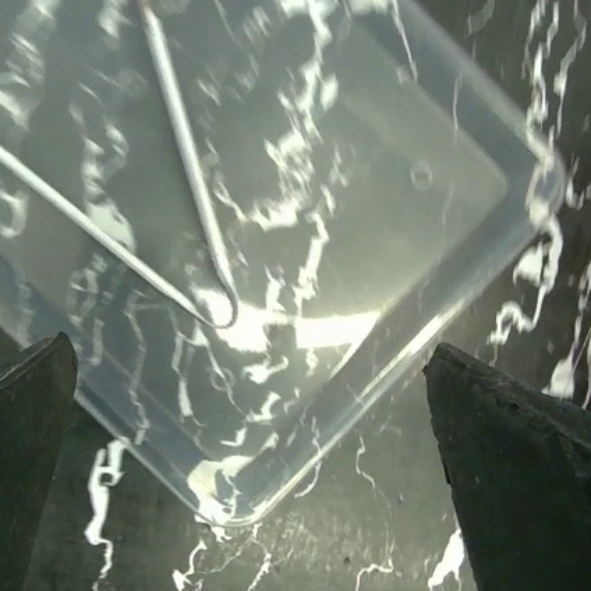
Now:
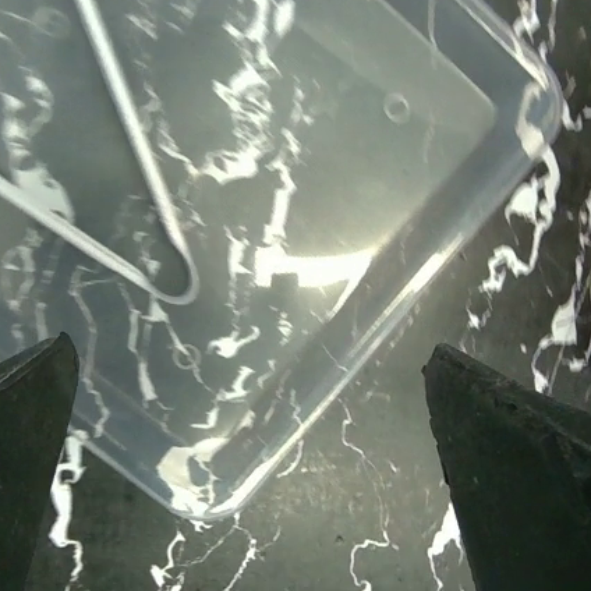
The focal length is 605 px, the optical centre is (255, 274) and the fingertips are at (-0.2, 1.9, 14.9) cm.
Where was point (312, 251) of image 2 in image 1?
[340, 295]
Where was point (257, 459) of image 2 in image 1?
[277, 478]
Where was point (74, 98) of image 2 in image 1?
[146, 148]
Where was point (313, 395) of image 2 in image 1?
[332, 424]
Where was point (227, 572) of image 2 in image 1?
[242, 583]
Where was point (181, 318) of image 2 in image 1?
[220, 344]
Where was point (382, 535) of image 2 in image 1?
[387, 561]
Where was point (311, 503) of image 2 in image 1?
[323, 524]
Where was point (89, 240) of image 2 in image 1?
[147, 269]
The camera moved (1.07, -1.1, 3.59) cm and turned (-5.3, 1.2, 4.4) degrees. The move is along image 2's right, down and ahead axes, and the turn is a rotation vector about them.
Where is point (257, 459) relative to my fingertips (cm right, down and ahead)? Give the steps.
Same point in image 1: (277, 478)
Lens distortion: small
With the camera's turn undone = (277, 478) rotated by (5.3, -1.2, -4.4) degrees = (277, 416)
Parallax in y = 416 − 459 = -43 px
Pixels from centre = 416 − 274 = 142 px
Depth = (focal length × move down − pixels from centre × move ahead) / parallax = (605 × (-1.1) − 142 × 3.59) / (-43) = (-665.5 − 509.78) / (-43) = -1175.28 / (-43) = 27.3 cm
Right of the camera = (x − centre x) × depth / focal length = (257 − 255) × 27.3 / 605 = 0.1 cm
Down from the camera = (y − centre y) × depth / focal length = (459 − 274) × 27.3 / 605 = 8.3 cm
From the fingertips = (right, down, depth) − fingertips = (0.1, 8.3, 27.3) − (-0.2, 1.9, 14.9) = (0.3, 6.4, 12.4) cm
Between the fingers? no
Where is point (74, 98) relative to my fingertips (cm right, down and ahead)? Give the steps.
Same point in image 1: (146, 148)
Lens distortion: small
With the camera's turn undone = (146, 148) rotated by (5.3, -1.2, -4.4) degrees = (118, 97)
Parallax in x = 118 − 74 = 44 px
Pixels from centre = 118 − 255 = -137 px
Depth = (focal length × move right − pixels from centre × move ahead) / parallax = (605 × 1.07 − (-137) × 3.59) / 44 = (647.35 − (-491.83)) / 44 = 1139.18 / 44 = 25.9 cm
Right of the camera = (x − centre x) × depth / focal length = (74 − 255) × 25.9 / 605 = -7.7 cm
Down from the camera = (y − centre y) × depth / focal length = (98 − 274) × 25.9 / 605 = -7.5 cm
From the fingertips = (right, down, depth) − fingertips = (-7.7, -7.5, 25.9) − (-0.2, 1.9, 14.9) = (-7.5, -9.4, 11.0) cm
Between the fingers? no
